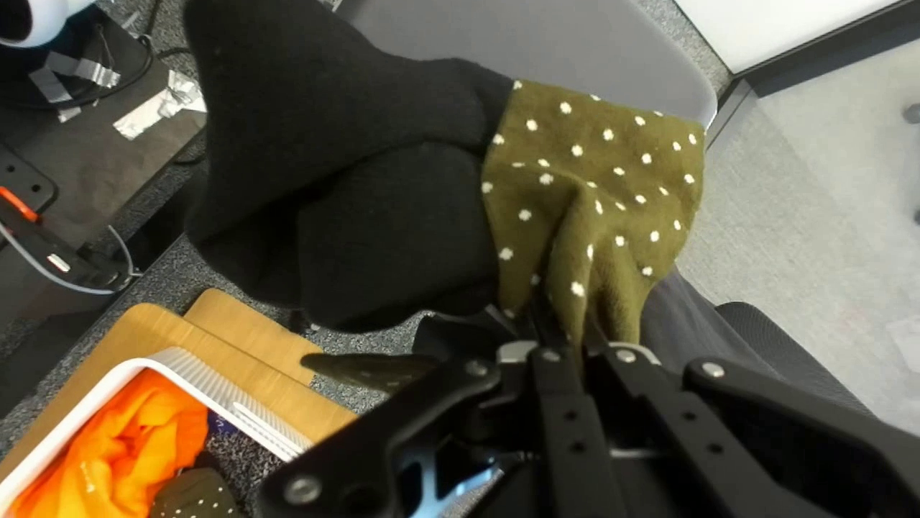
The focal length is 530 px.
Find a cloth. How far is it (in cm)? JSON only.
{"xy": [596, 186], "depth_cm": 16.8}
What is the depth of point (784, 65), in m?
1.599
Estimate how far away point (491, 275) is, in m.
0.164
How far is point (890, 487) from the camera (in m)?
0.091
